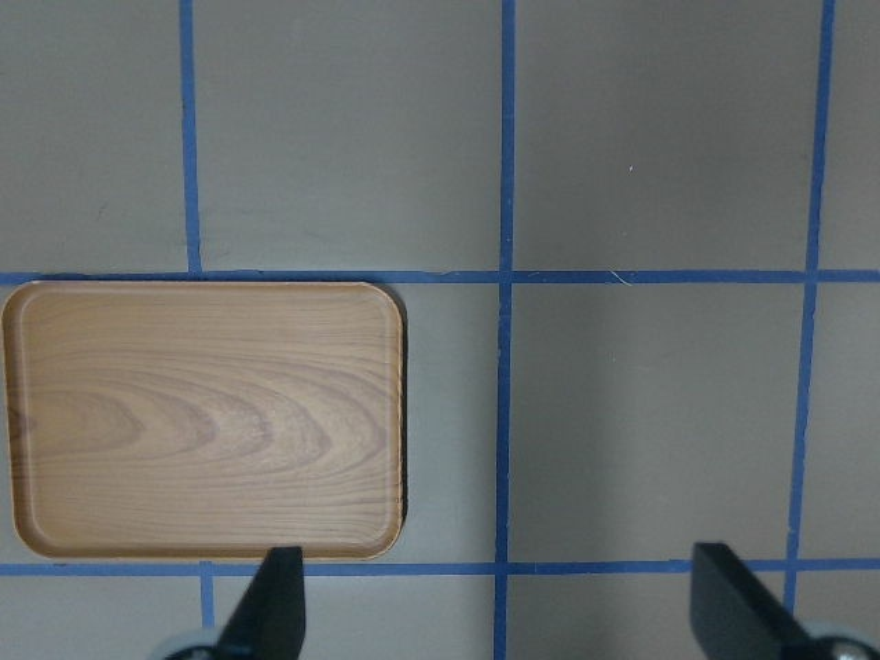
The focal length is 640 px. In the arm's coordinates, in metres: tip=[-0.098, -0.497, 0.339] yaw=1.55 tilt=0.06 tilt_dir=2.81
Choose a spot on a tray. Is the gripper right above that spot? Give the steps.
Tray: at (217, 420)
Going straight down, the gripper lands at: (455, 380)
Error right in the image ≈ -0.190 m
Error up in the image ≈ -0.027 m
Image right, in the arm's axes = (cos(yaw), sin(yaw)) = (cos(1.55), sin(1.55)) = (0.021, 1.000)
Image up, in the arm's axes = (-sin(yaw), cos(yaw)) = (-1.000, 0.021)
Move = error right × image right + error up × image up = -0.190 × (0.021, 1.000) + (-0.027) × (-1.000, 0.021) = (0.023, -0.191) m
Target = tip + move = (-0.098, -0.497) + (0.023, -0.191) = (-0.075, -0.688) m
Distance to move = √(0.023² + (-0.191)²) = 0.192 m
Lined up (within 0.02 m)? 0.192 ≥ 0.02, so no
